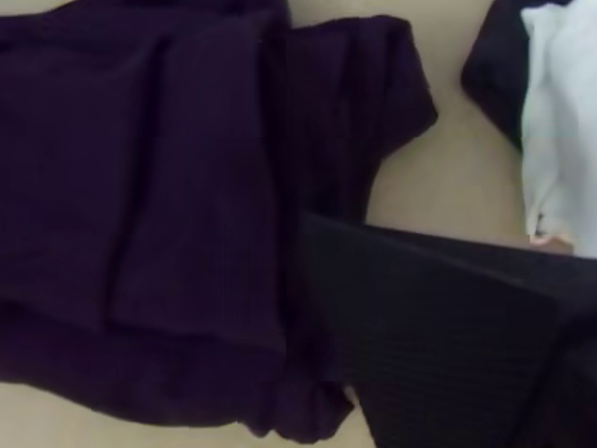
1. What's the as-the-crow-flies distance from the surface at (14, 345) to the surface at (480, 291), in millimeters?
Best guess: 205 millimeters.
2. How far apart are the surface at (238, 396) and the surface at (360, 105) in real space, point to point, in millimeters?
It's about 135 millimeters.
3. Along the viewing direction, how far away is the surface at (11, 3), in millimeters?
The depth is 248 millimeters.
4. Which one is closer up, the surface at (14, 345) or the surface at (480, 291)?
The surface at (480, 291) is closer.
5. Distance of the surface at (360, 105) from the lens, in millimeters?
It's about 227 millimeters away.
